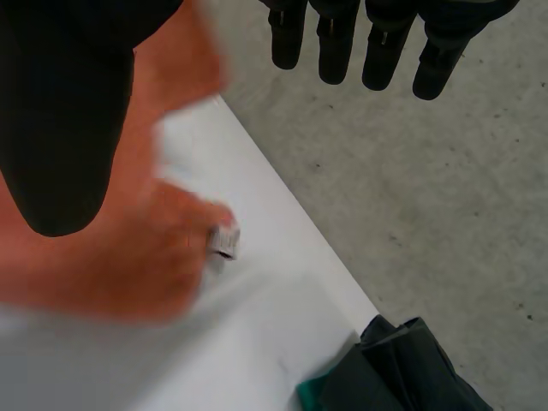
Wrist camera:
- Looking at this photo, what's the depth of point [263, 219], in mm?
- around 488 mm
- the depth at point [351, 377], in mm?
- around 246 mm
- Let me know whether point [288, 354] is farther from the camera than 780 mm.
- nope
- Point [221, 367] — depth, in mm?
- around 252 mm
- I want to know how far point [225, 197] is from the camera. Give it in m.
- around 0.434 m
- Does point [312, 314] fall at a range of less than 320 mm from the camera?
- nope
